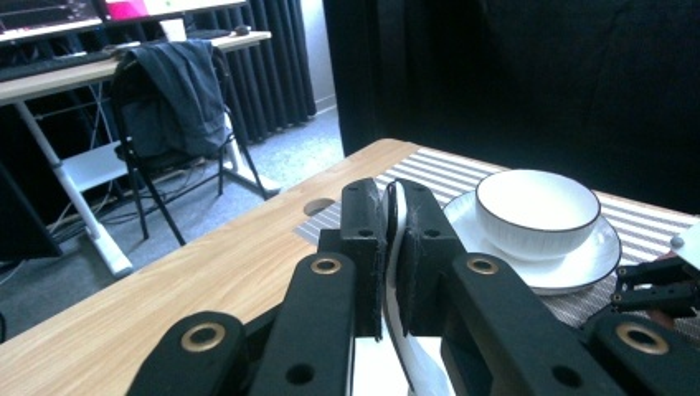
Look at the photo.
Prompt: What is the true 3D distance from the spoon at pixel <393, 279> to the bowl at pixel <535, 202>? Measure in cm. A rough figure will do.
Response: 36 cm

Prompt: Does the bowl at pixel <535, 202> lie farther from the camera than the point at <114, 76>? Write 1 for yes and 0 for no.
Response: 0

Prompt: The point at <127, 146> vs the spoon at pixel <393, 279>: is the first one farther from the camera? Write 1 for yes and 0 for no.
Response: 1

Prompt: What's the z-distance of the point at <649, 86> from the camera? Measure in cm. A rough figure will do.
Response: 100 cm

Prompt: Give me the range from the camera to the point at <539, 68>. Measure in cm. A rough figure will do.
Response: 119 cm

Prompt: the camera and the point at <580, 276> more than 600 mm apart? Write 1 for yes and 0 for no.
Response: 0

